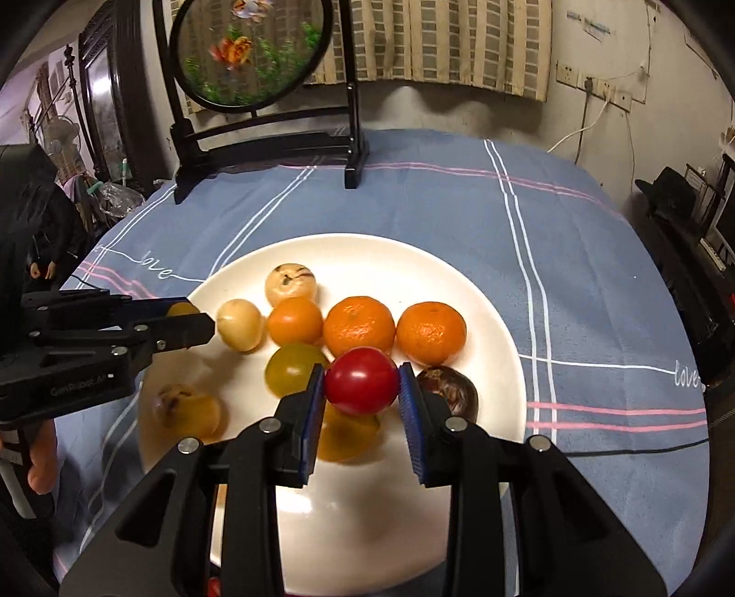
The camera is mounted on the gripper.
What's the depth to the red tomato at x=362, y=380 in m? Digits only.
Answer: 0.106
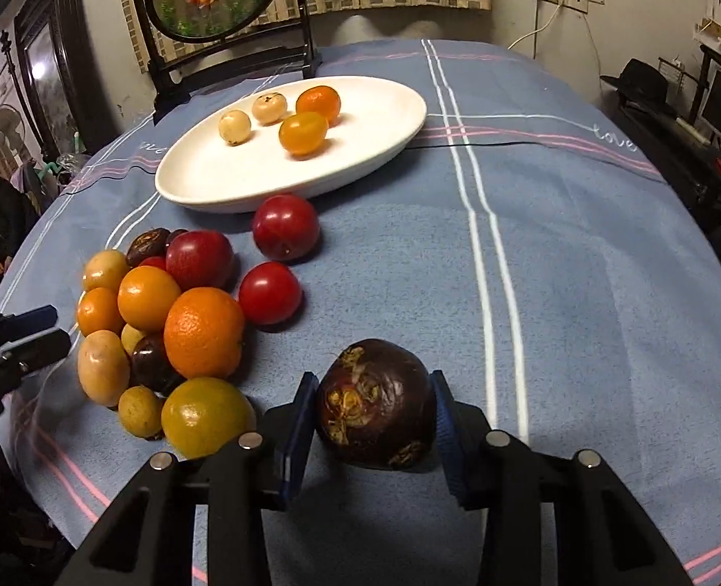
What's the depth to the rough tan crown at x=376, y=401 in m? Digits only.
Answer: 0.094
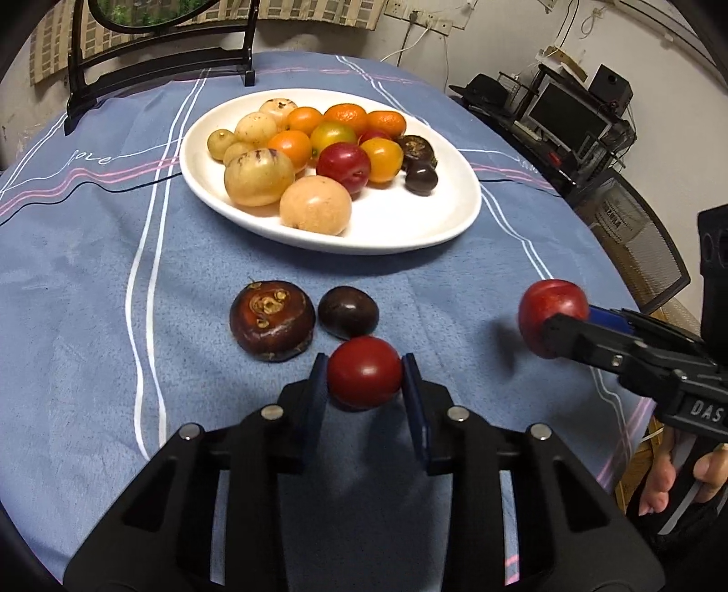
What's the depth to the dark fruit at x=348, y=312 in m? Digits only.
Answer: 0.132
